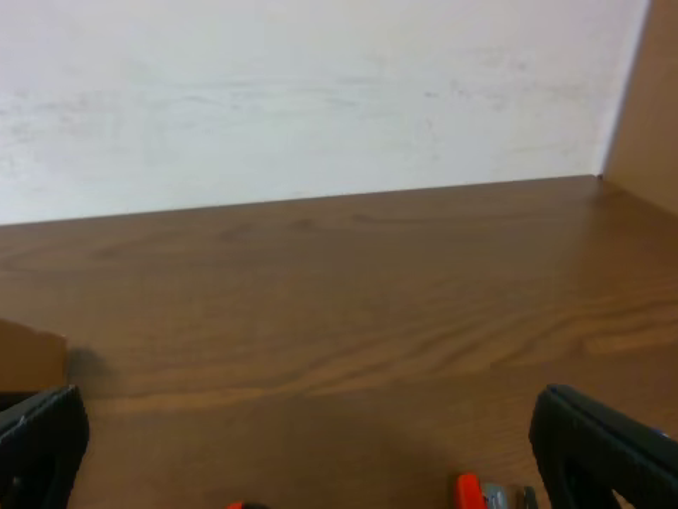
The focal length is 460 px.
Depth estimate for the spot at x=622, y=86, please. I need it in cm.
~66.5 cm
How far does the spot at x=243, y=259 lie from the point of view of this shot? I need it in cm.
~48.3 cm
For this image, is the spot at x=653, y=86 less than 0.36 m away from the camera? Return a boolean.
False
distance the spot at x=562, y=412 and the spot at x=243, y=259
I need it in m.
~0.421 m
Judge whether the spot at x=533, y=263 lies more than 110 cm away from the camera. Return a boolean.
False
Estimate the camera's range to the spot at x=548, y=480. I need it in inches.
~3.7 in
